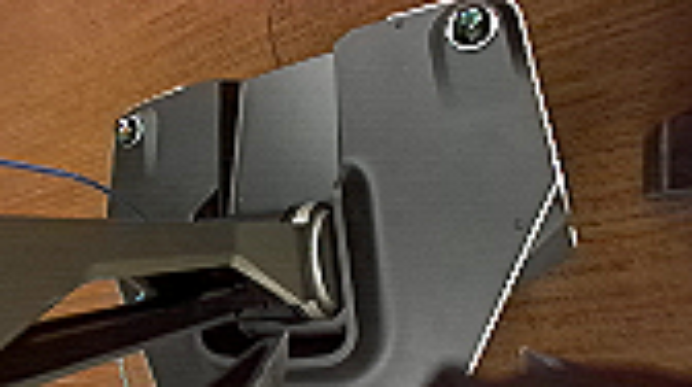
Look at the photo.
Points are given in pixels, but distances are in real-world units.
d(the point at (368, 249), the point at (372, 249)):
0.5 cm.
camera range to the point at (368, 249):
40.7 cm.
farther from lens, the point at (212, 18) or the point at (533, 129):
The point at (212, 18).
